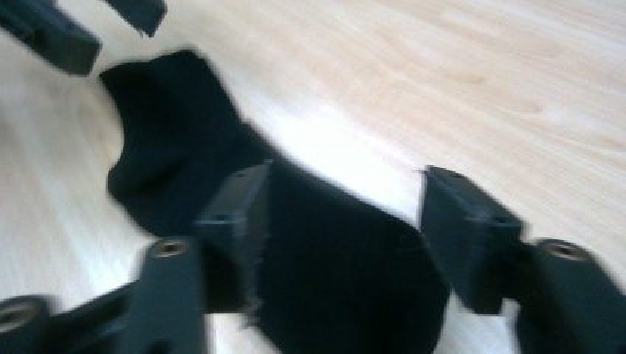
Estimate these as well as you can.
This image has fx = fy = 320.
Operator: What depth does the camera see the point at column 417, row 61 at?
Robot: 9.9 inches
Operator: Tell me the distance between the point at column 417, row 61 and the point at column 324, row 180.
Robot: 5.3 inches
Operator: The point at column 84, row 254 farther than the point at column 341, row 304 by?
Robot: 1.0 inches
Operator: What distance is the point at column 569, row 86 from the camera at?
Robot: 8.9 inches
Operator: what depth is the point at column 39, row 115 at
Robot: 9.6 inches
